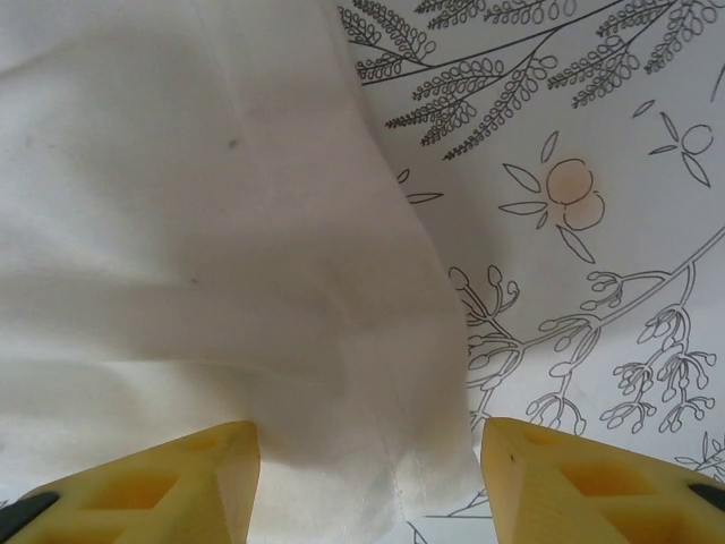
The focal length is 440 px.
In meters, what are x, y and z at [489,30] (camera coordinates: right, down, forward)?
(0.025, -0.048, 0.088)

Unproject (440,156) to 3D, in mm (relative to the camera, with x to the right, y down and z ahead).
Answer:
(16, -25, 95)

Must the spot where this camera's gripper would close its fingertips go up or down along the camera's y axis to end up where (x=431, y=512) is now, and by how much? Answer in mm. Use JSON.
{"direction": "down", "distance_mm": 32}

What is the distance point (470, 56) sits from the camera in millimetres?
89

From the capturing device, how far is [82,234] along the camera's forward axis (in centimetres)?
9.5

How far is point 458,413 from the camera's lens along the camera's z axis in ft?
0.366

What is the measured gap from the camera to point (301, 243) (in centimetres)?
9.6

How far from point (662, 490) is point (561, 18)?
0.282ft

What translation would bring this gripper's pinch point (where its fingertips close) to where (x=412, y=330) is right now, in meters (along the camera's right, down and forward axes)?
(0.010, -0.022, 0.010)

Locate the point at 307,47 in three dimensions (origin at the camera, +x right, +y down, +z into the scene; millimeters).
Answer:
(-12, -45, 87)

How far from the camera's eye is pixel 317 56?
88 mm

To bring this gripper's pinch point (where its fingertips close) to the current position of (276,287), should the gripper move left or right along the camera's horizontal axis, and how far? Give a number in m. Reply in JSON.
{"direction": "left", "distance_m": 0.021}

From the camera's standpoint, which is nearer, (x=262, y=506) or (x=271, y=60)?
(x=271, y=60)

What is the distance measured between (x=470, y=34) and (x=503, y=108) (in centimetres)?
1.6

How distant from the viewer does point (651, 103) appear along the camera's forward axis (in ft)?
0.308

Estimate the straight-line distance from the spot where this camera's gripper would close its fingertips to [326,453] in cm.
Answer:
2.1

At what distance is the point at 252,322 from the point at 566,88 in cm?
8.4

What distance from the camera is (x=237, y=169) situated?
93 mm

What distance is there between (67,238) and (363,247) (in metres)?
0.065

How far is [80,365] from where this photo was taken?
0.101 m

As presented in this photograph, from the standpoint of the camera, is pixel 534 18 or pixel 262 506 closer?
pixel 534 18

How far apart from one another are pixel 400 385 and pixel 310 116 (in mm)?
64

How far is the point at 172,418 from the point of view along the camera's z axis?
105 millimetres

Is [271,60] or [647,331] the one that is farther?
[647,331]

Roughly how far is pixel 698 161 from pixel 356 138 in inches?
3.03
